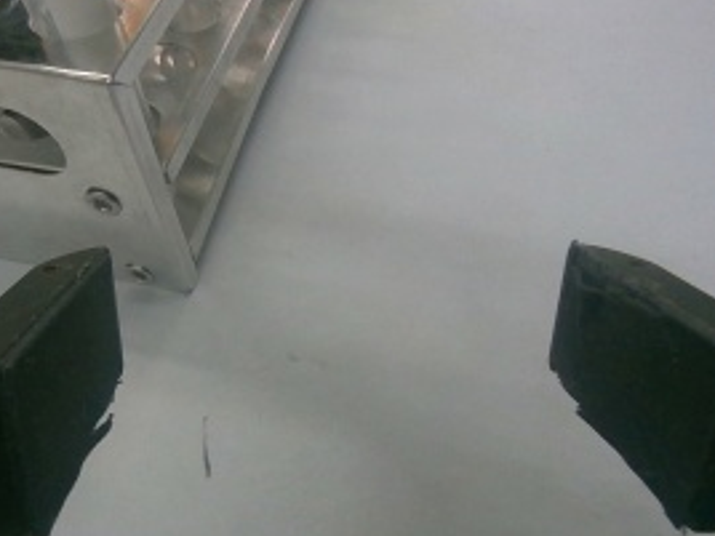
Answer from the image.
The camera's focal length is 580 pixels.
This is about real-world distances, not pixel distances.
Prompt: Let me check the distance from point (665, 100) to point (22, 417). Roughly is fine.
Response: 22 centimeters

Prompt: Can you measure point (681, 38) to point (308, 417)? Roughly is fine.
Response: 20 centimeters

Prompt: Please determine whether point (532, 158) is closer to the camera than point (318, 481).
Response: No

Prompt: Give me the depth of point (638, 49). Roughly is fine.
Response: 23 centimeters

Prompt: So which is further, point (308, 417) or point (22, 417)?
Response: Point (308, 417)

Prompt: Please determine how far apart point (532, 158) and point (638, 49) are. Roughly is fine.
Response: 7 centimeters

